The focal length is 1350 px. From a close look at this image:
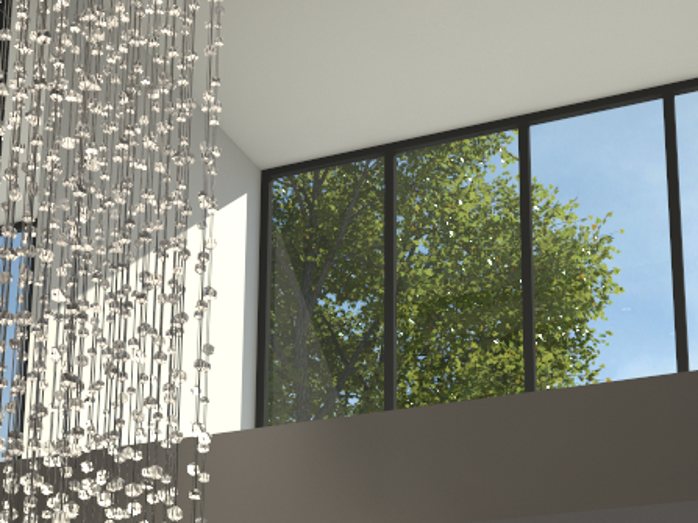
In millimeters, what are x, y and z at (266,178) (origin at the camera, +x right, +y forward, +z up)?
(-539, 9103, 512)

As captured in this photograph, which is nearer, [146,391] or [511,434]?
[511,434]

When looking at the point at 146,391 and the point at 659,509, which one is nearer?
the point at 659,509

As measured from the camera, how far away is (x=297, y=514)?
17.8ft

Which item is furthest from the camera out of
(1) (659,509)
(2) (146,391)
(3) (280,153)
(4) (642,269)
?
(3) (280,153)

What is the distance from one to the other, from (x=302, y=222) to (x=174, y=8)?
4152 mm

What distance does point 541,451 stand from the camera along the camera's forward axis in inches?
202

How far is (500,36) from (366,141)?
52.1 inches

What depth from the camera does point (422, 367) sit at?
26.6ft

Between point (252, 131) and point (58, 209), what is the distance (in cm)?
215

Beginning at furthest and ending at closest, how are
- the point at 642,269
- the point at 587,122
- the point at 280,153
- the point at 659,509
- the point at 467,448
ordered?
the point at 280,153
the point at 587,122
the point at 642,269
the point at 467,448
the point at 659,509

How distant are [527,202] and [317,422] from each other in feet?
10.2

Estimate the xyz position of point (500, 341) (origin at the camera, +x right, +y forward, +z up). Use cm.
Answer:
(89, 798, -47)

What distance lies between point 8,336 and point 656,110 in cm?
407

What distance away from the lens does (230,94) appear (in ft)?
27.4

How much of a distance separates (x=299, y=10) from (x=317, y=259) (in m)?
1.71

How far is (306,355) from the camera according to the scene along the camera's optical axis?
27.8 feet

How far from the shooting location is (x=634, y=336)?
7.66 metres

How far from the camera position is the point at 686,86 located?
26.7ft

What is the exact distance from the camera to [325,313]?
28.0 ft

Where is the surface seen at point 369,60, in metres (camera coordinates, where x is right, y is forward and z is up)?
(0.12, 8.02, 1.10)

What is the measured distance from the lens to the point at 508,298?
8.08 m

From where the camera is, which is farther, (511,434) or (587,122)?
(587,122)
